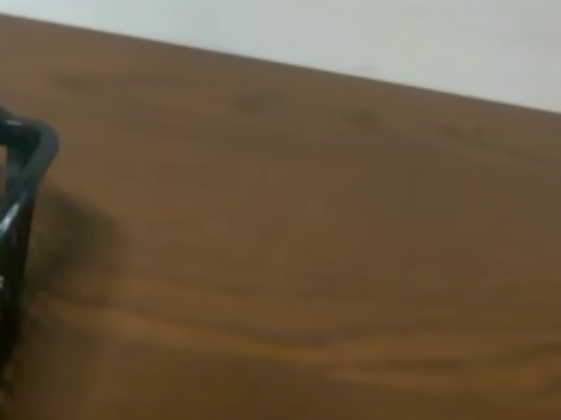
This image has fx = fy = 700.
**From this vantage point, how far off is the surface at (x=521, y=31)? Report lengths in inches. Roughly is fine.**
23 inches from the camera.

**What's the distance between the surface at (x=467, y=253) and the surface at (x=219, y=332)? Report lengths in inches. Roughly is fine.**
Approximately 7 inches.

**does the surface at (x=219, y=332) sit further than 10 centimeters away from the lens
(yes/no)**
Yes

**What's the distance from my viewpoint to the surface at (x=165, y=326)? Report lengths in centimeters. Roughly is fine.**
Maybe 33 centimeters.

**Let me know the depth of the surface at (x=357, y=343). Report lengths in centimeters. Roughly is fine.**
Looks like 35 centimeters.

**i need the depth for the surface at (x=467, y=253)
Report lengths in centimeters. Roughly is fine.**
Roughly 43 centimeters from the viewpoint.

